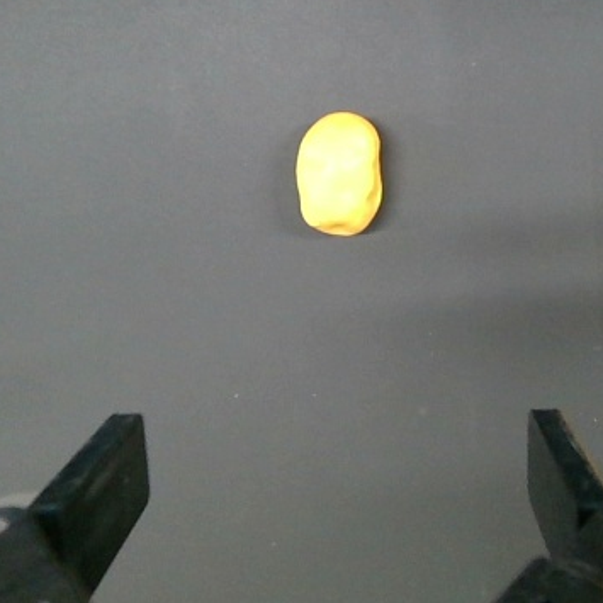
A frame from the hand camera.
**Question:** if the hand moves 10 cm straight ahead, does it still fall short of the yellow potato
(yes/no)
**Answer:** yes

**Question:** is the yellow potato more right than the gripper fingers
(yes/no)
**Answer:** no

